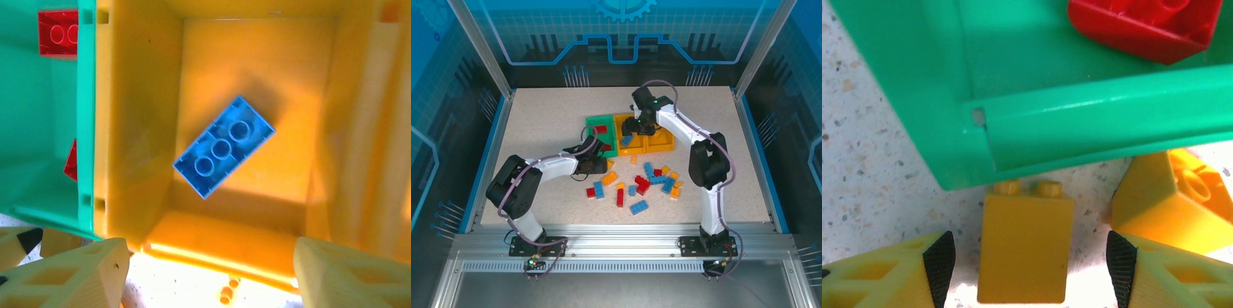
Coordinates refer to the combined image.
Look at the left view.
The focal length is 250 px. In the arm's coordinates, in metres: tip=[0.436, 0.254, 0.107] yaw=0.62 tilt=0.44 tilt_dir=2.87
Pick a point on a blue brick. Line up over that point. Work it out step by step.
Blue brick: at (224, 146)
Going straight down, the gripper lands at: (246, 189)
Gap right in the image ≈ -0.011 m
Gap up in the image ≈ 0.033 m
Image right, in the arm's axes = (cos(yaw), sin(yaw)) = (cos(0.62), sin(0.62)) = (0.814, 0.581)
Image up, in the arm's axes = (-sin(yaw), cos(yaw)) = (-0.581, 0.814)
Move = gap right · image right + gap up · image up = -0.011 · (0.814, 0.581) + 0.033 · (-0.581, 0.814) = (-0.028, 0.020) m
New position = tip + move = (0.436, 0.254) + (-0.028, 0.020) = (0.408, 0.274) m
Distance to move = √((-0.028)² + 0.020²) = 0.034 m
Already lined up (within 0.02 m)? 0.034 ≥ 0.02, so no
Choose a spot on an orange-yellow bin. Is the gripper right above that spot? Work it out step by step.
Orange-yellow bin: at (135, 128)
Going straight down, the gripper lands at: (246, 189)
Gap right in the image ≈ -0.053 m
Gap up in the image ≈ 0.045 m
Image right, in the arm's axes = (cos(yaw), sin(yaw)) = (cos(0.62), sin(0.62)) = (0.814, 0.581)
Image up, in the arm's axes = (-sin(yaw), cos(yaw)) = (-0.581, 0.814)
Move = gap right · image right + gap up · image up = -0.053 · (0.814, 0.581) + 0.045 · (-0.581, 0.814) = (-0.069, 0.006) m
New position = tip + move = (0.436, 0.254) + (-0.069, 0.006) = (0.367, 0.260) m
Distance to move = √((-0.069)² + 0.006²) = 0.069 m
Lined up (within 0.02 m)? 0.069 ≥ 0.02, so no
